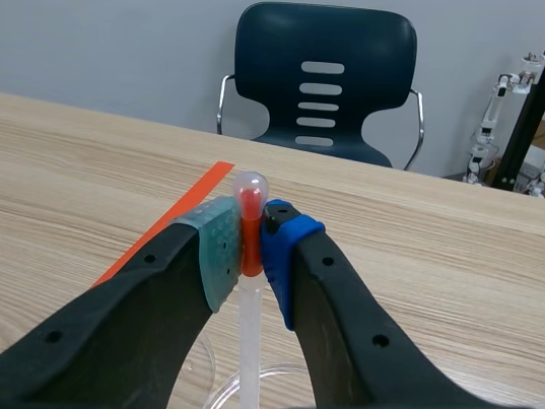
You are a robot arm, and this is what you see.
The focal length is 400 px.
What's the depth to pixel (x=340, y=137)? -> About 44.0 inches
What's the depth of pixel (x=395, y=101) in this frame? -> About 39.9 inches
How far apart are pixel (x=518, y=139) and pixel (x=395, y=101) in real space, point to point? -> About 31.5 inches
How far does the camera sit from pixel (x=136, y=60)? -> About 40.1 inches
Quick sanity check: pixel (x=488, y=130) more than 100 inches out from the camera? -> No
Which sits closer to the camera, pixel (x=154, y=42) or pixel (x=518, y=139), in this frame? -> Pixel (x=154, y=42)
